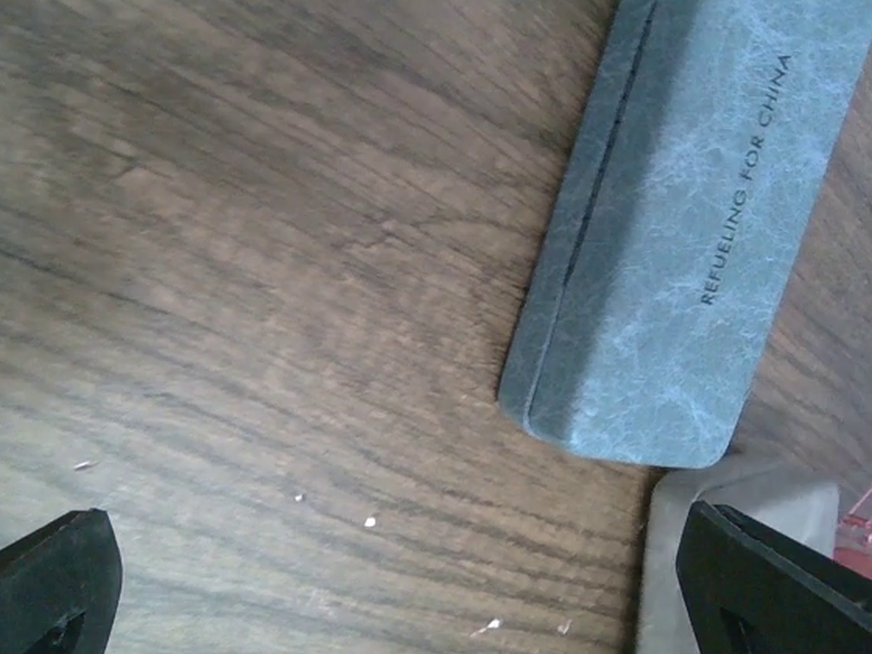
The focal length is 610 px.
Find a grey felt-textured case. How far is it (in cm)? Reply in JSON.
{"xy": [737, 47], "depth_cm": 14.7}
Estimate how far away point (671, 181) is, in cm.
14.9
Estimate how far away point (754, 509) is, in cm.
20.7
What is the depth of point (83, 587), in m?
0.09
